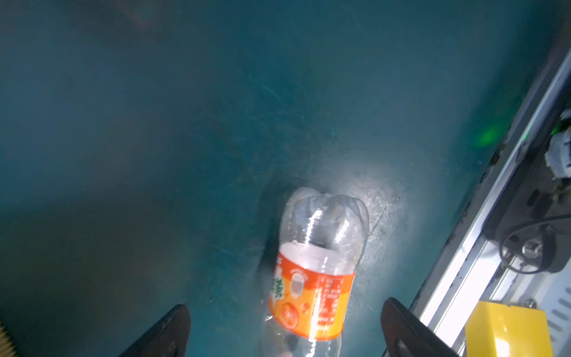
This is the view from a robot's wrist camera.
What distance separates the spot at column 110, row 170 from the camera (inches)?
~7.2 inches

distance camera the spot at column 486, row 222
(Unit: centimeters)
~18.1 centimeters

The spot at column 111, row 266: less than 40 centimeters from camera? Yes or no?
yes

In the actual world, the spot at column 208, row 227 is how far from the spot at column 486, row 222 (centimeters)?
~25.4 centimeters

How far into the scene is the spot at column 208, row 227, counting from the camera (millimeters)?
~185 millimeters

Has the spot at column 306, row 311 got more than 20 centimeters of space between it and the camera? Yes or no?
no

